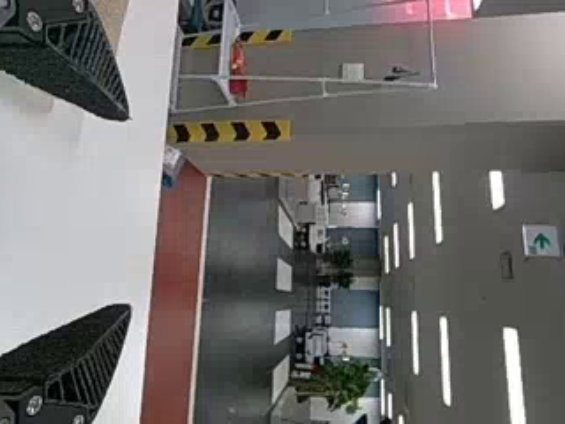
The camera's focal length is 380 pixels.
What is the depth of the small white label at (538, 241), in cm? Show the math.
Physical size ≈ 23.5 cm
Endpoints: (523, 241), (558, 241)
Size in the image = 558 − 523 = 35 px
Distance = focal length × physical size ÷ size in the image = 380 × 23.5 ÷ 35 = 255.1 cm
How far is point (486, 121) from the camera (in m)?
2.061
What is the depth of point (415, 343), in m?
7.934
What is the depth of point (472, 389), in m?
4.680
